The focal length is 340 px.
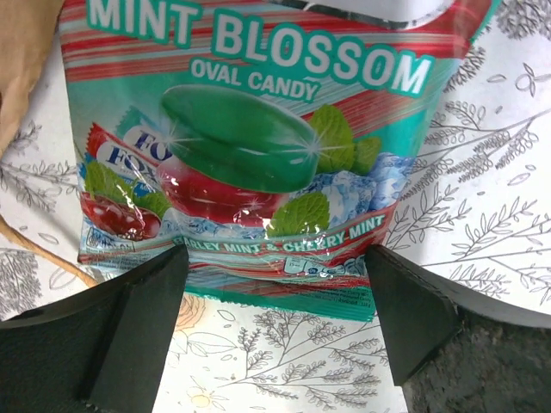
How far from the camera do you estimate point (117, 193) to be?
127 mm

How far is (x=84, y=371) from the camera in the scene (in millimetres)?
71

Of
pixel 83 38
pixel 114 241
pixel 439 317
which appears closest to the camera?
pixel 439 317

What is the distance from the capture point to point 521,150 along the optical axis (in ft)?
0.451

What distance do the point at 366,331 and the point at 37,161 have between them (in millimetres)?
172

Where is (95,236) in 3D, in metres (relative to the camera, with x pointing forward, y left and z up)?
(0.137, 0.075, -0.011)

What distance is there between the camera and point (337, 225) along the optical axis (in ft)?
0.418

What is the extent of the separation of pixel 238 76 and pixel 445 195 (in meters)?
0.100

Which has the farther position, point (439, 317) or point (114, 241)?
point (114, 241)

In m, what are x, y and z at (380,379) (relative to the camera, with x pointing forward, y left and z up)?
(0.187, -0.057, -0.095)

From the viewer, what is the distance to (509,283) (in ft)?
0.534

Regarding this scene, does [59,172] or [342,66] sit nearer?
[342,66]

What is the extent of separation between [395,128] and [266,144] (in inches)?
1.75

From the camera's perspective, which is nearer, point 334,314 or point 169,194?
point 169,194

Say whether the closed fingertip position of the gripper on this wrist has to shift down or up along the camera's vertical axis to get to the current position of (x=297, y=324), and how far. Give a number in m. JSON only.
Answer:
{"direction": "down", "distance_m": 0.040}

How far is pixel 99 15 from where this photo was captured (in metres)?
0.102

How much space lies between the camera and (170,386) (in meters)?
0.189

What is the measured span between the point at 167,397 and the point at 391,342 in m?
0.141

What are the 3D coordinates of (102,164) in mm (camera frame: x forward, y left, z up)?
(122, 64, 17)

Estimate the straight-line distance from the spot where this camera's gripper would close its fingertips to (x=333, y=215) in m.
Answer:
0.036

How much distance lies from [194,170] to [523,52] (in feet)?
0.422

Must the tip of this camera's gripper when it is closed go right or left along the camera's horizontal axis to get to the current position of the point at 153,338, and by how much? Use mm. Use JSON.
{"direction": "left", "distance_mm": 40}

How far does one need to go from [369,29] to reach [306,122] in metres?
0.033

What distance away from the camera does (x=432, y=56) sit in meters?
0.107

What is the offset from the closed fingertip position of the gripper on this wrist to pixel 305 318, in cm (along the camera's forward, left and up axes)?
(2.1, -1.4, -3.6)

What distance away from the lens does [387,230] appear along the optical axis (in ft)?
0.454

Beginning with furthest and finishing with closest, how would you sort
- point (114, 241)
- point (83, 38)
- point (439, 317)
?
point (114, 241)
point (83, 38)
point (439, 317)
